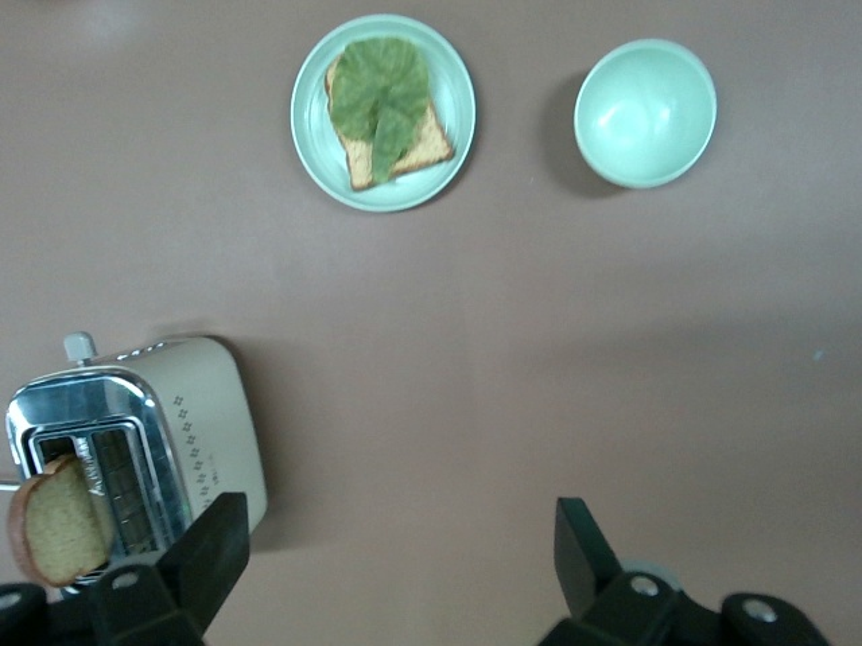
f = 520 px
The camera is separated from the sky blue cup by 54 centimeters.
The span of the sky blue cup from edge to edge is 14 centimeters.
